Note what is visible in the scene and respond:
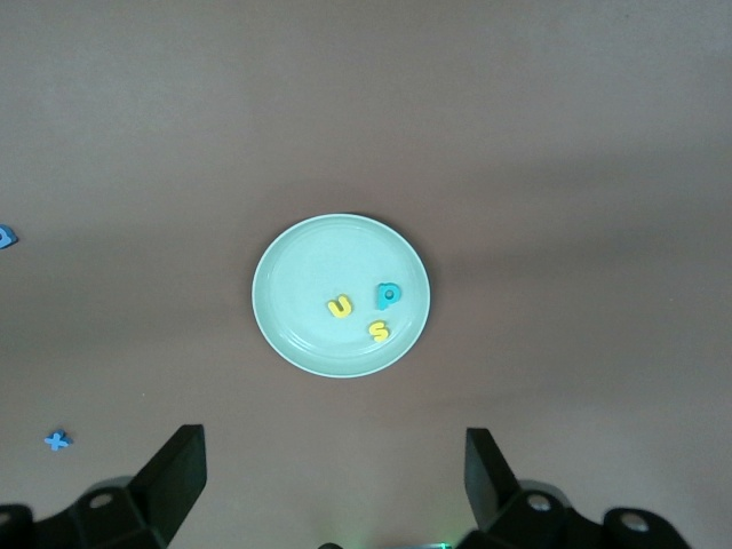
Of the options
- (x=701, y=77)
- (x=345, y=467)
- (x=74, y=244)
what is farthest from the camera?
(x=345, y=467)

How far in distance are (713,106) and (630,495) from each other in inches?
20.50

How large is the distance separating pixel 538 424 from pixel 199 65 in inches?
22.93

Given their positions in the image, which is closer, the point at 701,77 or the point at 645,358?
the point at 701,77

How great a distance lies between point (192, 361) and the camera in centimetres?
54.9

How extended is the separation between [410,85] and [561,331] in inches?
13.16

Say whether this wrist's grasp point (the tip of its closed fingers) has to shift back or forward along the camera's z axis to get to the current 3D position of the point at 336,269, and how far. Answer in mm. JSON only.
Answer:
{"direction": "forward", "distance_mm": 338}

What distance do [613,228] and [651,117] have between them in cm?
11.8

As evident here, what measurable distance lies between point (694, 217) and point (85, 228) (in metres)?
0.677

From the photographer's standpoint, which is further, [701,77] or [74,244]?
[74,244]

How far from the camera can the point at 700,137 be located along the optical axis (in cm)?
45.6

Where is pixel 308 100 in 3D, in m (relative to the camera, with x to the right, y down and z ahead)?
(-0.061, -0.177, 0.442)

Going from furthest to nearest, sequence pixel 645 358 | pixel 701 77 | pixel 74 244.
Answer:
pixel 645 358, pixel 74 244, pixel 701 77

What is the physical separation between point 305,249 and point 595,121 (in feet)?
1.086

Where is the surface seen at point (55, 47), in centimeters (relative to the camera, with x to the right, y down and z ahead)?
(-30.4, -22.2, 42.6)

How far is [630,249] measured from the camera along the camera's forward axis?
19.59 inches

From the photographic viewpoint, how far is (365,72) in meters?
0.434

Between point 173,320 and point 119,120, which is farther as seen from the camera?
point 173,320

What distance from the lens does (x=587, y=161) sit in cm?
46.4

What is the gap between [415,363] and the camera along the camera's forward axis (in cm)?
55.0

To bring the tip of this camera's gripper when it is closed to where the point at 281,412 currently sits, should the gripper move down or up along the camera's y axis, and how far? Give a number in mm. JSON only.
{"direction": "down", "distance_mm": 118}

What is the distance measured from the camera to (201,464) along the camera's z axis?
14.7 cm

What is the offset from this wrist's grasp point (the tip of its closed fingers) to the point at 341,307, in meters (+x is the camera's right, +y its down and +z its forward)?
(-0.021, -0.024, 0.353)

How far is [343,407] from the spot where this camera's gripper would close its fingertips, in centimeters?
42.5

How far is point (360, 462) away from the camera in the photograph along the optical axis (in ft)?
1.988

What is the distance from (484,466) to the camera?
0.123 meters

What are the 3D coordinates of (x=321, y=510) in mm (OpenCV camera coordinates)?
(-68, 340, 638)
